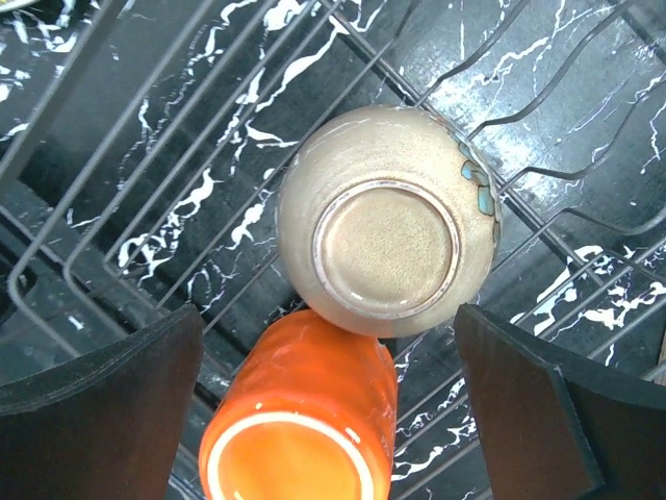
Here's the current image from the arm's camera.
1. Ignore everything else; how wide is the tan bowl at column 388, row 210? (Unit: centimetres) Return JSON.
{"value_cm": 9.8}
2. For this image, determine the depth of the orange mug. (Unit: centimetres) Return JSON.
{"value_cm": 18.1}
